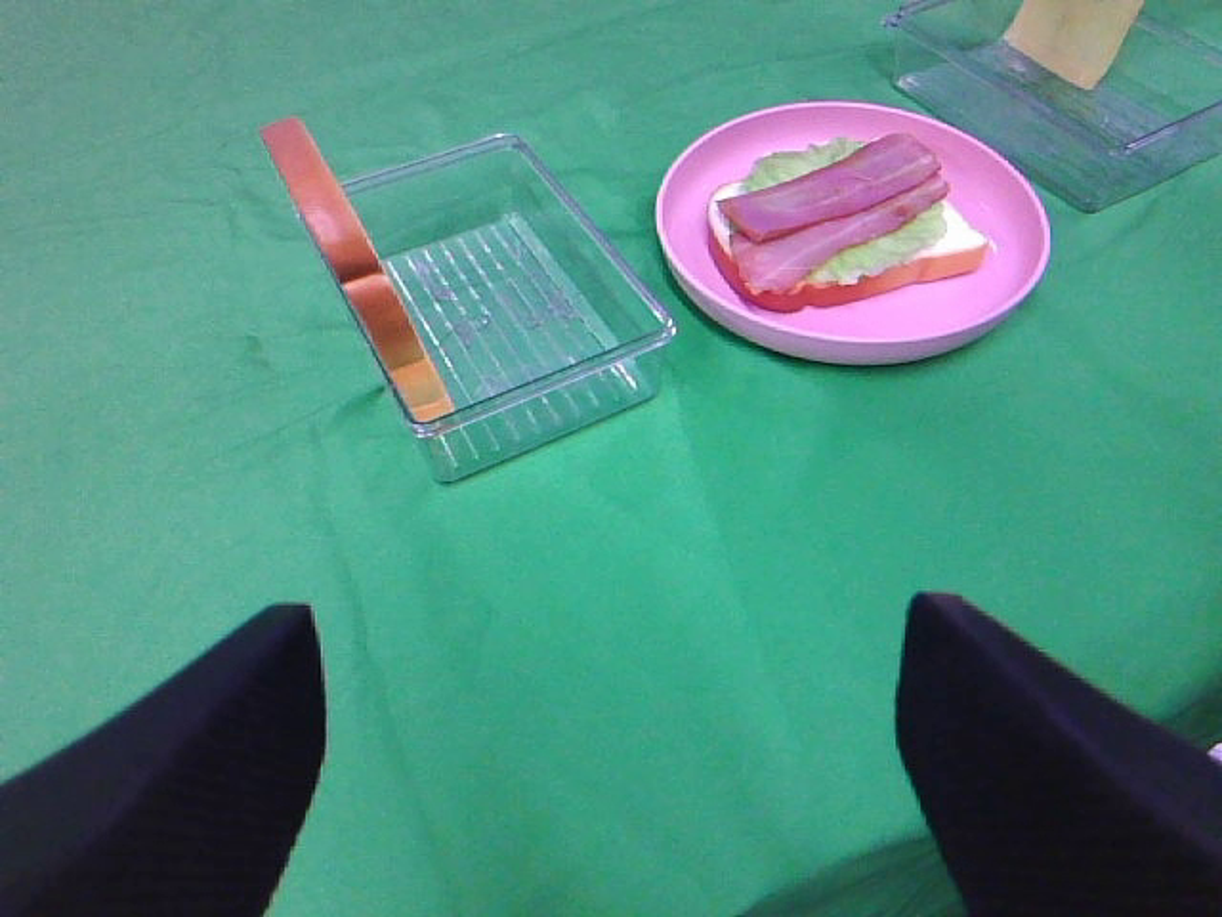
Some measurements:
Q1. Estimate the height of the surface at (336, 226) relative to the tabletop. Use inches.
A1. Roughly 4.8 inches.

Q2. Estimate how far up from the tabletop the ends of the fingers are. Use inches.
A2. Roughly 9.5 inches.

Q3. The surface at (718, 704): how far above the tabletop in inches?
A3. Roughly 0.0 inches.

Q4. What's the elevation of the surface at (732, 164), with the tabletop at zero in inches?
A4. Roughly 0.7 inches.

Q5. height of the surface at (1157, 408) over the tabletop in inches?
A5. Roughly 0.0 inches.

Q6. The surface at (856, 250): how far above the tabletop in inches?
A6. Roughly 1.2 inches.

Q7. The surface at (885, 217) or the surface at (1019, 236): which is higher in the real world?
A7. The surface at (885, 217).

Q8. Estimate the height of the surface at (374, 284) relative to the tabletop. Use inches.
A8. Roughly 3.8 inches.

